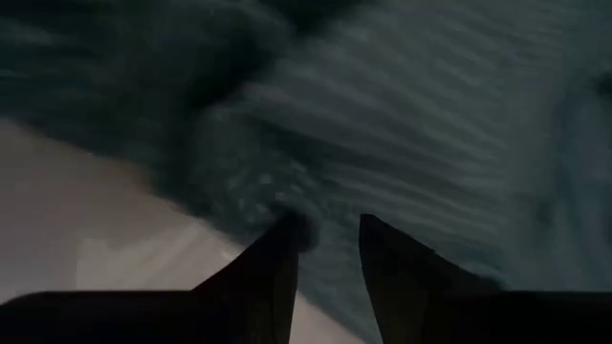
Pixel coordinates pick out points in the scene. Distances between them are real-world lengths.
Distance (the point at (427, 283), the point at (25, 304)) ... 6.3 cm
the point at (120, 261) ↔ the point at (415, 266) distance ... 10.9 cm
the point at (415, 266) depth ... 6.8 cm
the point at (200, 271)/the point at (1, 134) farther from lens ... the point at (200, 271)
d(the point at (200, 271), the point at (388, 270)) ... 8.9 cm
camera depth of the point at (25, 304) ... 3.5 cm
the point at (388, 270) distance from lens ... 8.0 cm
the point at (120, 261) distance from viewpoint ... 11.8 cm
